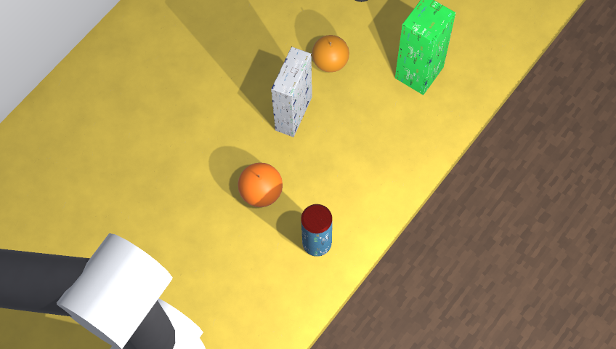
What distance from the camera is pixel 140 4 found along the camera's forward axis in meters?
2.108

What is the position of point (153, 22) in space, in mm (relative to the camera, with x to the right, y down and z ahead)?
(-304, -298, 2092)

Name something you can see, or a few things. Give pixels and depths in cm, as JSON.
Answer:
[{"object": "box", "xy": [424, 44], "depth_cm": 186.1}]

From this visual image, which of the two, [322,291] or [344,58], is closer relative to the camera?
[322,291]

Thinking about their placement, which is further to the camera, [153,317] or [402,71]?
[402,71]

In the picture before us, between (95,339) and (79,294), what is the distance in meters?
0.504

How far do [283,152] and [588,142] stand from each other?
102.9 cm

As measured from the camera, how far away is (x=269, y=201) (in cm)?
189.8

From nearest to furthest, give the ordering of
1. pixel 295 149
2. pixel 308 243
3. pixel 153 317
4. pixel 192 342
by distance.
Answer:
pixel 153 317, pixel 192 342, pixel 308 243, pixel 295 149

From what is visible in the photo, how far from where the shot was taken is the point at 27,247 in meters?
1.920

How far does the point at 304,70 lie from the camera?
1.867m

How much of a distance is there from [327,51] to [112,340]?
2.670 feet

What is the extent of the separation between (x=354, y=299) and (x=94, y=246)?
812 millimetres

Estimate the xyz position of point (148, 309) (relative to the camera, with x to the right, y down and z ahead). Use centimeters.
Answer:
(-21.2, 17.9, 141.3)

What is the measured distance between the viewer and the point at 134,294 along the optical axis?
4.537 feet

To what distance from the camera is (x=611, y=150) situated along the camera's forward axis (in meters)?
2.675

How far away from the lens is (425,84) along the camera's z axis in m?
1.983

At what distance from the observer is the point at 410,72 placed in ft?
6.491
